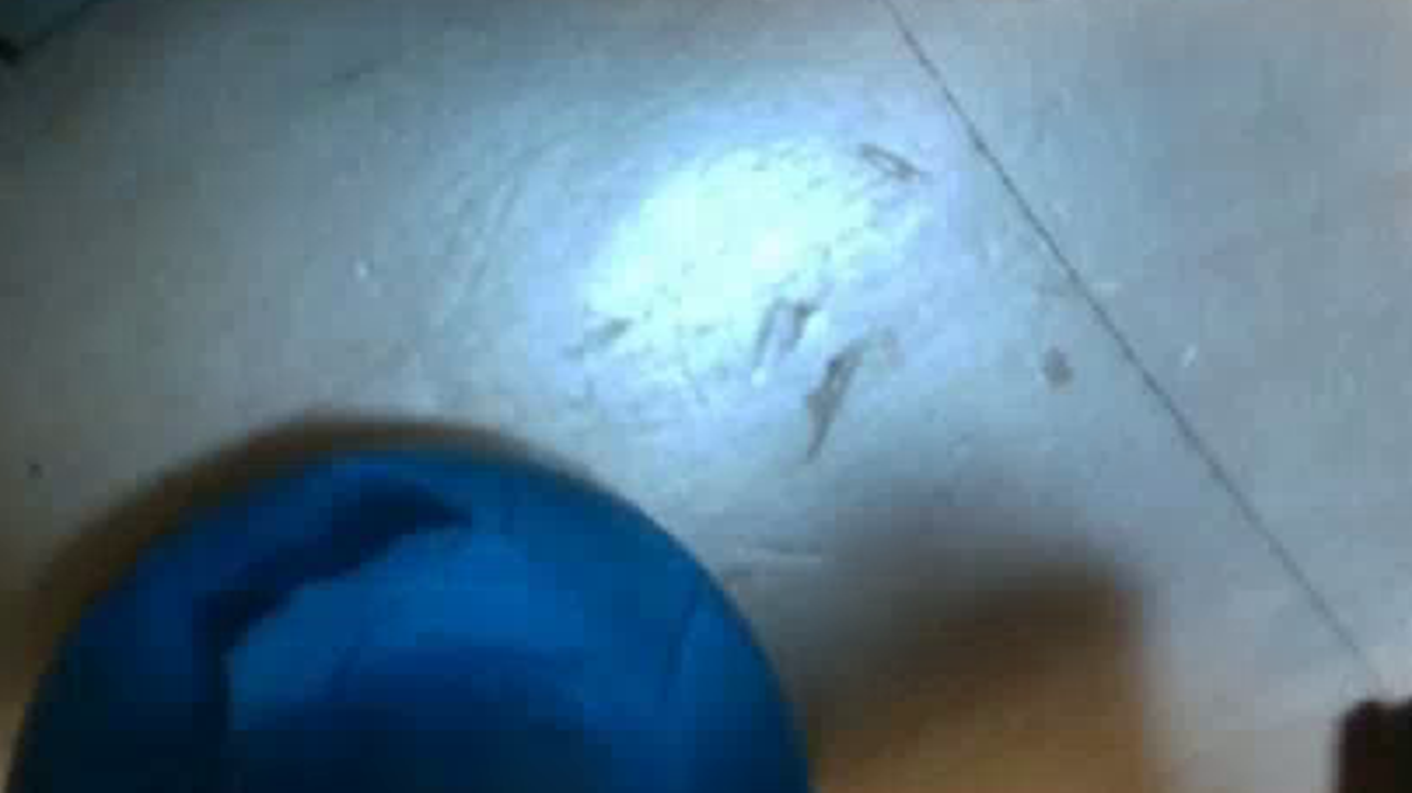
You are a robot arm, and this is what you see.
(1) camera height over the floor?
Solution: 137 millimetres
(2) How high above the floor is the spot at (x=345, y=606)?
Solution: 21 millimetres
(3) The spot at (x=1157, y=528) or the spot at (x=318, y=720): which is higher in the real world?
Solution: the spot at (x=318, y=720)
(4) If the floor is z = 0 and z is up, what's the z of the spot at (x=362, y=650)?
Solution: 23 millimetres
